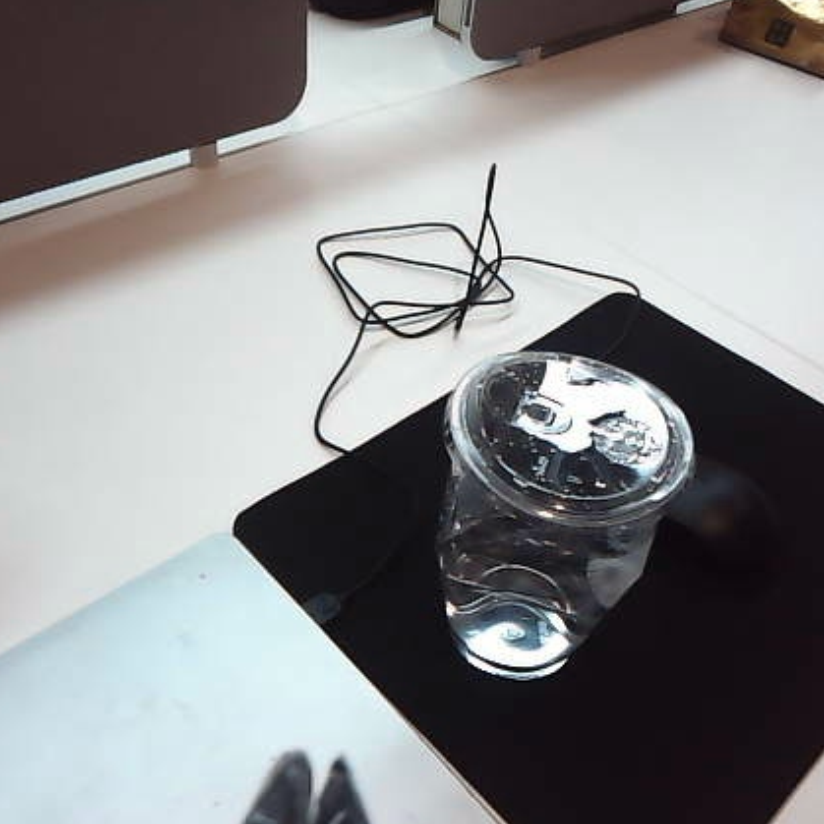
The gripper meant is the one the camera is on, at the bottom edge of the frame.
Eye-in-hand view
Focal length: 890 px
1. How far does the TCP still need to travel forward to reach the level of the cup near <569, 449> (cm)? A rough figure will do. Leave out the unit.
23
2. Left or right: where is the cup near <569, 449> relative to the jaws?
right
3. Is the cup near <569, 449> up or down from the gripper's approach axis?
down
